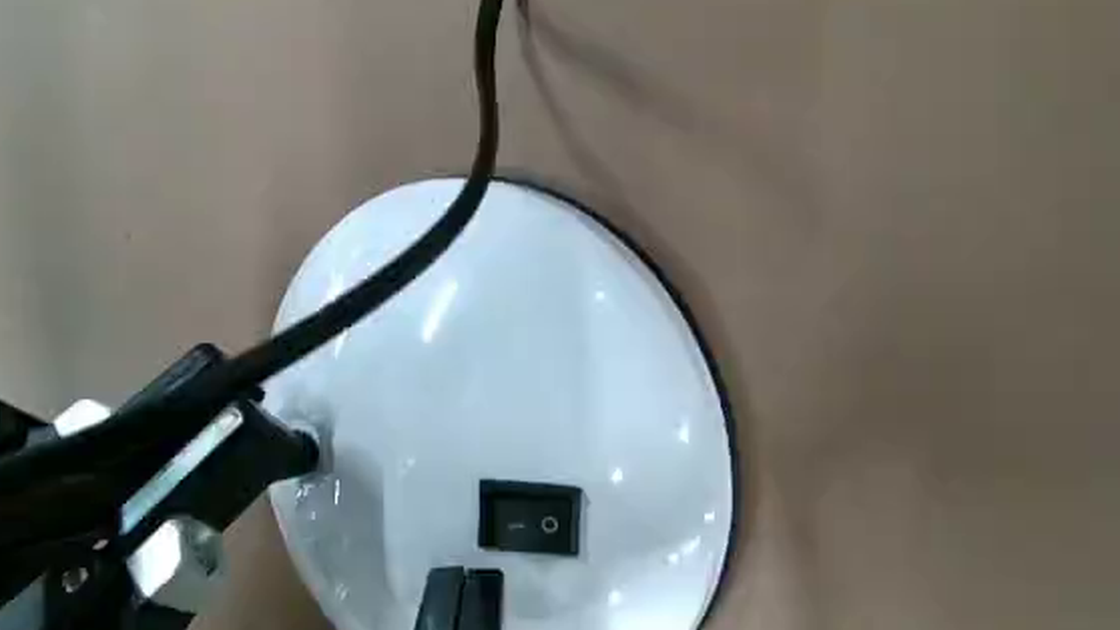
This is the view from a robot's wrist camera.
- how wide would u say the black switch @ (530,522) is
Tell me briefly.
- About 17 mm, judging by the image.
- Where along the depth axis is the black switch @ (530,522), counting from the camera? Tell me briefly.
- Depth: 180 mm.
